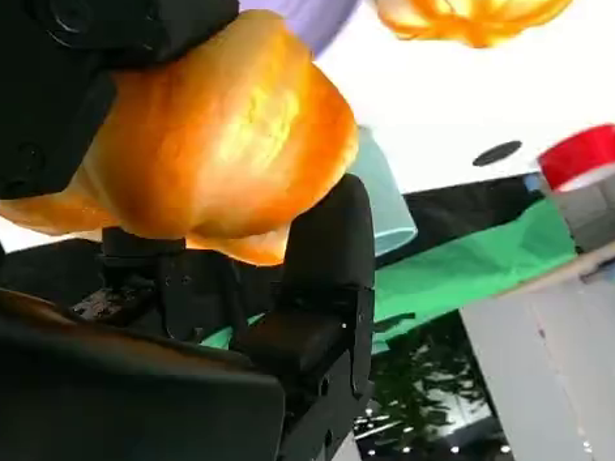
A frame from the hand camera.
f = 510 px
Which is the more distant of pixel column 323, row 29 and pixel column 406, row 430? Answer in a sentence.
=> Pixel column 406, row 430 is the more distant one.
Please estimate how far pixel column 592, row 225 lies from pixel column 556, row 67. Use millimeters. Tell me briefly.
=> Around 1728 millimetres.
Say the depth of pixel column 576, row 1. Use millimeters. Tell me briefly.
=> About 349 millimetres.
